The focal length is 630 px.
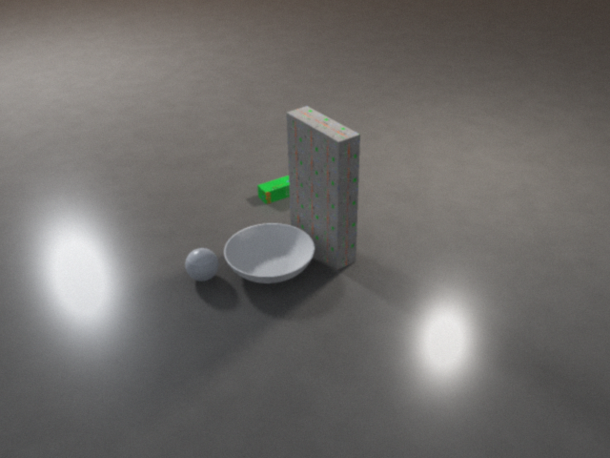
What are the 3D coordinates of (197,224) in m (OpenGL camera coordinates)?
(-0.266, 0.011, -1.559)

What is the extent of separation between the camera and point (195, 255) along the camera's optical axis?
1.34 m

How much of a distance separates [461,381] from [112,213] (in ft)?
3.16

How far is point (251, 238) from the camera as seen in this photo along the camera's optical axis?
1.46 meters

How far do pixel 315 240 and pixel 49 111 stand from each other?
1.23 meters

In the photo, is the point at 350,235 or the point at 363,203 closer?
the point at 350,235

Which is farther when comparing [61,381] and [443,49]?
[443,49]

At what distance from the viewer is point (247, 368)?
45.73 inches

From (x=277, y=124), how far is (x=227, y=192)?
43.7cm

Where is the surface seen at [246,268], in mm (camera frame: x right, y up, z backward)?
(-131, -88, -1401)

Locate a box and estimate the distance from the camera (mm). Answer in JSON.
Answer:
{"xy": [324, 183], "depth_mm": 1314}

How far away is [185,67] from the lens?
2.48 meters

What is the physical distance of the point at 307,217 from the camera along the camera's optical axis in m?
1.42

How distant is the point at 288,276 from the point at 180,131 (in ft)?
2.88

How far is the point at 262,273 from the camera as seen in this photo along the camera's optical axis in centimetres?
138.8

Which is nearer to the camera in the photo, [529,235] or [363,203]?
[529,235]

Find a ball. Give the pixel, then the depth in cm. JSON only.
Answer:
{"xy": [201, 264], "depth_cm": 133.1}

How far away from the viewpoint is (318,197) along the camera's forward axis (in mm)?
1353

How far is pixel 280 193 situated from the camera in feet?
5.37

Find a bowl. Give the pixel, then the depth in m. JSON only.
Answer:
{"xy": [269, 252], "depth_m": 1.450}
